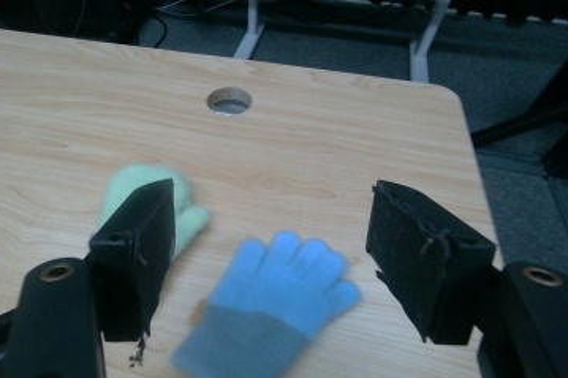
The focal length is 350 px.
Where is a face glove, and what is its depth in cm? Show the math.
Location: (282, 293)
Opposite edges: (225, 276), (299, 352)
Size in the image = sqrt((299 - 225)^2 + (352 - 276)^2) = 106 px
True size: about 7.0 cm
Distance = focal length * true size / size in the image = 350 * 7.0 / 106 = 23.1 cm
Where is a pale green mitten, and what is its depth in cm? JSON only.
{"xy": [135, 176], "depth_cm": 28.2}
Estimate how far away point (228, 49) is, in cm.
158.9
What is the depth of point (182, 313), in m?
0.237
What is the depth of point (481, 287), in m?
0.067
